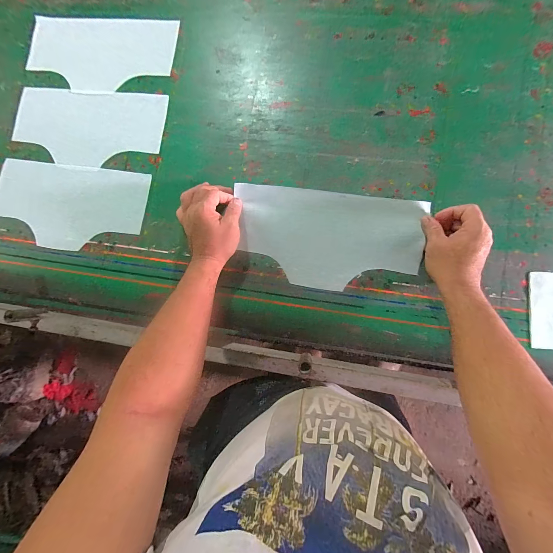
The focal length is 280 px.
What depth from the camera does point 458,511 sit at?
309mm

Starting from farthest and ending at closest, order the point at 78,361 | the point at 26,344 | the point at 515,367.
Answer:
the point at 78,361
the point at 26,344
the point at 515,367

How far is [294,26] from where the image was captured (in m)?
0.546

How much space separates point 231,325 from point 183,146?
361mm

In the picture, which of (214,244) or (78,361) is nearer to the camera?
(214,244)

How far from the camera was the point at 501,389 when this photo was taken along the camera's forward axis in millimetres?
310

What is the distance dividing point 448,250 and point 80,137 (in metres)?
0.717

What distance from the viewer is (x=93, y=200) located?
56.0 centimetres

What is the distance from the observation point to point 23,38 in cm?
62.9

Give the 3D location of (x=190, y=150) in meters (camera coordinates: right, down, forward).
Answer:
(-0.167, -0.246, 0.539)

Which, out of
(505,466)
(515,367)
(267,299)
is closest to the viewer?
(505,466)

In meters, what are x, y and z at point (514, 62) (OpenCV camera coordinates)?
(0.424, -0.380, 0.493)

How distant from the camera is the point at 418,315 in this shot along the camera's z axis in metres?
0.460

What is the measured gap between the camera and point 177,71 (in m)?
0.567

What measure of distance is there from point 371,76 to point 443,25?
6.33 inches

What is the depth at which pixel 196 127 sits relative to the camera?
54.6 cm

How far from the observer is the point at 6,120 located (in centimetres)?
61.4

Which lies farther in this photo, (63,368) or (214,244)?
(63,368)

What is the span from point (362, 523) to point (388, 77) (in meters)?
0.653

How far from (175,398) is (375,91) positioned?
0.599m

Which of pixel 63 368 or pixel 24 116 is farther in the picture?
pixel 63 368

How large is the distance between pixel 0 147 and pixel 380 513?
0.964 m

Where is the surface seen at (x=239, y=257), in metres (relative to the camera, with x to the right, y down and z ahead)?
(-0.068, -0.034, 0.503)
